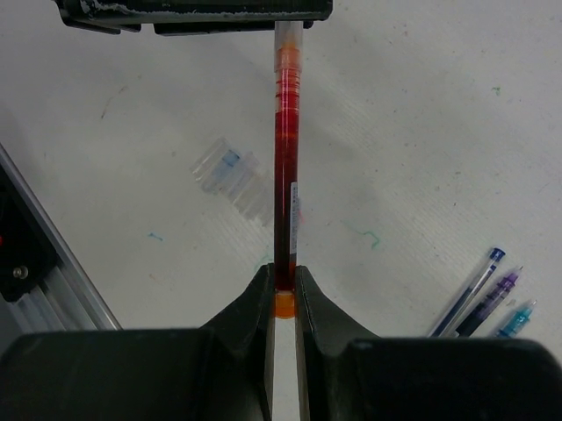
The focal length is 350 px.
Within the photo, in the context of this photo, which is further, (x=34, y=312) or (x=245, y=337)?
(x=34, y=312)

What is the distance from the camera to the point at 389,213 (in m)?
0.27

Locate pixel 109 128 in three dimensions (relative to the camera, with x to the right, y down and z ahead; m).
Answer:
(-0.182, -0.089, 0.348)

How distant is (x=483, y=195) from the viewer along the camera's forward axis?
0.838ft

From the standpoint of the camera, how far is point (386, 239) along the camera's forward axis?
270mm

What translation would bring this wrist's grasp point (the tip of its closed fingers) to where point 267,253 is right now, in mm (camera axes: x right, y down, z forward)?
(-16, 14, 144)

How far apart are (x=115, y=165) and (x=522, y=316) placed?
0.37 metres

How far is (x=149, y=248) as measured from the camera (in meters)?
0.32

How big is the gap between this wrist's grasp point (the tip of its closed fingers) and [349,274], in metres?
0.14

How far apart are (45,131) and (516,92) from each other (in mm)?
450

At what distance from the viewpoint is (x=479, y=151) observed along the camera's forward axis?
25.9 cm

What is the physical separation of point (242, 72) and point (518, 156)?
238mm

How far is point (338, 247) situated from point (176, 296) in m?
0.15

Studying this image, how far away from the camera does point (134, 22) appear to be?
0.11 m

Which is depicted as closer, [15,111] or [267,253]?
[267,253]

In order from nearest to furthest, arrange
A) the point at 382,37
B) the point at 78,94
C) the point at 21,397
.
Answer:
1. the point at 21,397
2. the point at 382,37
3. the point at 78,94

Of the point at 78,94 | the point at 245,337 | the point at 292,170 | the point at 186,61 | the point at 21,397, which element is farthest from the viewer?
the point at 78,94

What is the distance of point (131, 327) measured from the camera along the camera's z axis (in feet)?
1.05

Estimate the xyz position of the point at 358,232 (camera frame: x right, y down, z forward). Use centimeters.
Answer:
(5.6, 1.3, 27.6)

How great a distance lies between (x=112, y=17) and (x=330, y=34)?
231mm

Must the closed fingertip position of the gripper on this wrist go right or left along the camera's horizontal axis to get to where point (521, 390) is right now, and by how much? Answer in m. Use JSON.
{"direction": "right", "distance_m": 0.022}

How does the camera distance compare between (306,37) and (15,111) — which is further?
(15,111)

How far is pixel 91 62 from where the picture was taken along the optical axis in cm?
36.2

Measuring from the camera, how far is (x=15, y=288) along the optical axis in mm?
343

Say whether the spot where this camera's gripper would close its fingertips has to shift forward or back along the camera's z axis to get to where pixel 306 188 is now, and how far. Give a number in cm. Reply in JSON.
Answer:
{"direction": "forward", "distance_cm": 14.1}

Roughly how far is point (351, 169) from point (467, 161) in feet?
0.29

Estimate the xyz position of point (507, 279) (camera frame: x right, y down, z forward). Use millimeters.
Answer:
(155, 45, 241)
